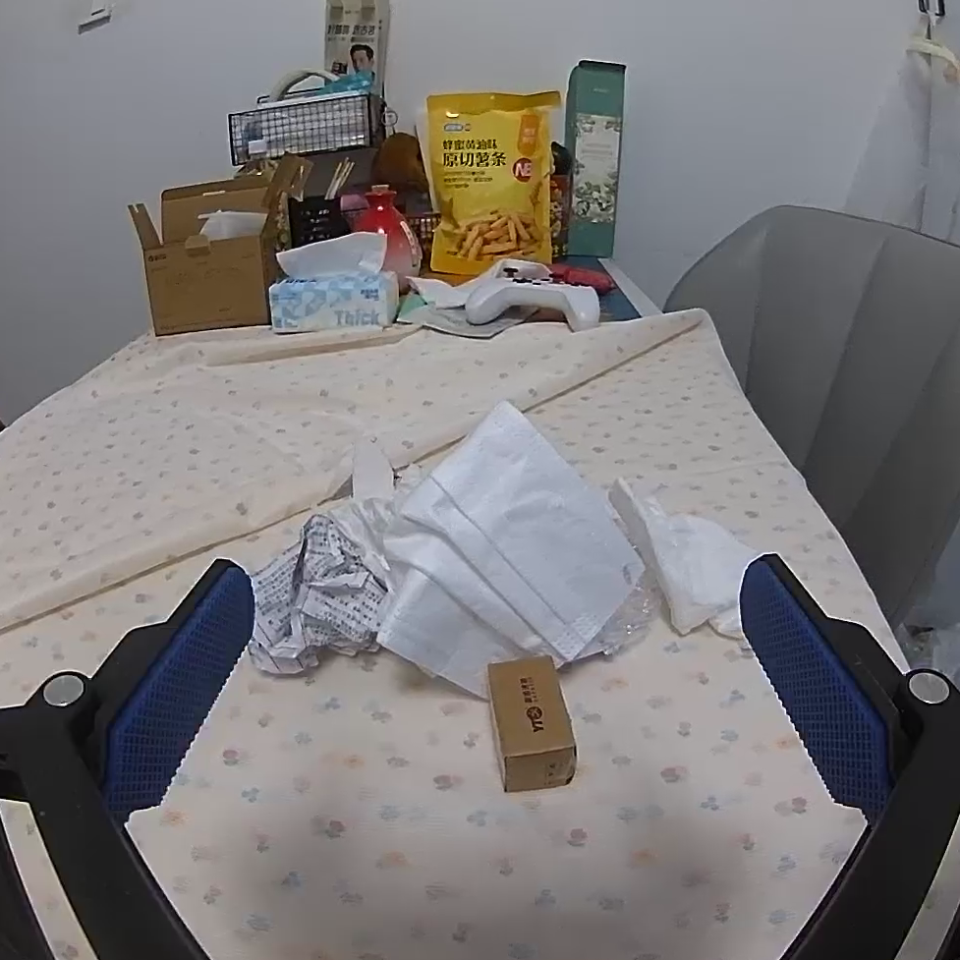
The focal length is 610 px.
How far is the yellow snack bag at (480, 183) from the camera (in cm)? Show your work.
Real size ≈ 17.5 cm
Endpoints: (435, 184), (549, 182)
Size in the image = sqrt((549 - 435)^2 + (184 - 182)^2) = 114 px
Distance from the camera = focal length * real size / size in the image = 610 * 17.5 / 114 = 93.6 cm
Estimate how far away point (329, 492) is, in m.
0.376
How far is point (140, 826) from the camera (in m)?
0.161
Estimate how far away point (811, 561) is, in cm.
31.1
